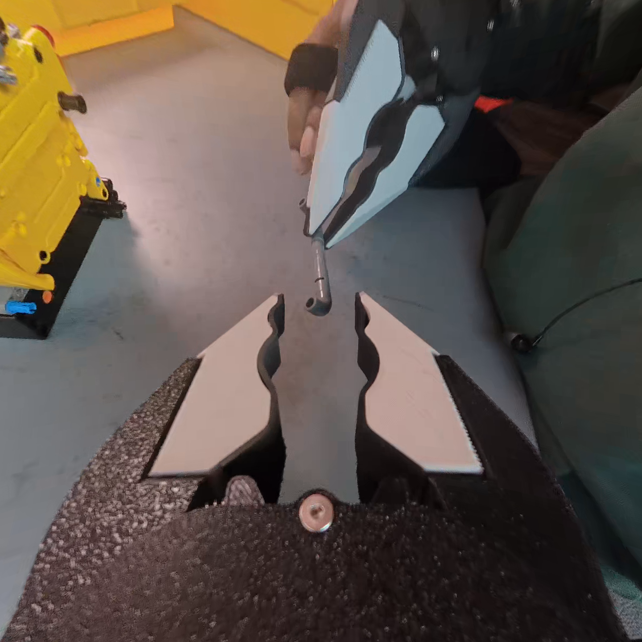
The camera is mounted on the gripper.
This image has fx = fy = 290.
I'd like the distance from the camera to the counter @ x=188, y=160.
Depth: 0.244 metres.

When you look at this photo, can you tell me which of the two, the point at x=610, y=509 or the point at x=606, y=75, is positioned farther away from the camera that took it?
Looks like the point at x=606, y=75.

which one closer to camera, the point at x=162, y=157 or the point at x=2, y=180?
That would be the point at x=2, y=180.

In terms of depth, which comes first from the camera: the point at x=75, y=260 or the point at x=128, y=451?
I'd say the point at x=128, y=451.

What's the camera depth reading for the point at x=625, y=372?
Its depth is about 0.146 metres.

